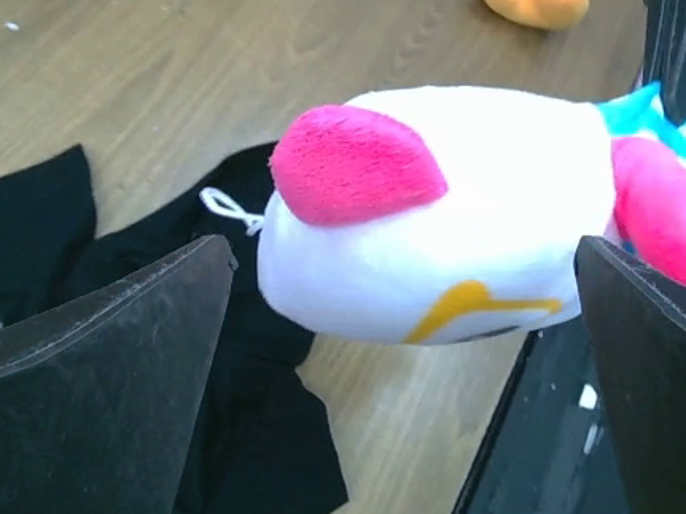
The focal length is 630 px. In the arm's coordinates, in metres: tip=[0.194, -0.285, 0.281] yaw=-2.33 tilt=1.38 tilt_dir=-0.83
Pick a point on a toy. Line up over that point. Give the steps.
Toy: pixel (430, 210)
Going straight down, the gripper lands at: (397, 249)
Offset right in the picture ≈ 0.007 m
Offset up in the picture ≈ 0.009 m
Picture right, in the arm's axes = (cos(yaw), sin(yaw)) = (cos(-2.33), sin(-2.33)) = (-0.688, -0.725)
Picture up, in the arm's axes = (-sin(yaw), cos(yaw)) = (0.725, -0.688)
Move = offset right * picture right + offset up * picture up = 0.007 * (-0.688, -0.725) + 0.009 * (0.725, -0.688) = (0.002, -0.011) m
Target = tip + move = (0.194, -0.285) + (0.002, -0.011) = (0.196, -0.296) m
Distance to move = sqrt(0.002^2 + (-0.011)^2) = 0.011 m
Lined up before moving (within 0.02 m)? 0.011 < 0.02, so yes
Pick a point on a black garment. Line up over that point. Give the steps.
Black garment: pixel (5, 250)
Going straight down, the gripper lands at: (397, 249)
Offset right in the picture ≈ -0.152 m
Offset up in the picture ≈ 0.068 m
Picture right, in the arm's axes = (cos(yaw), sin(yaw)) = (cos(-2.33), sin(-2.33)) = (-0.688, -0.725)
Picture up, in the arm's axes = (-sin(yaw), cos(yaw)) = (0.725, -0.688)
Move = offset right * picture right + offset up * picture up = -0.152 * (-0.688, -0.725) + 0.068 * (0.725, -0.688) = (0.154, 0.063) m
Target = tip + move = (0.194, -0.285) + (0.154, 0.063) = (0.348, -0.222) m
Distance to move = sqrt(0.154^2 + 0.063^2) = 0.166 m
Lined up before moving (within 0.02 m)? 0.166 >= 0.02, so no
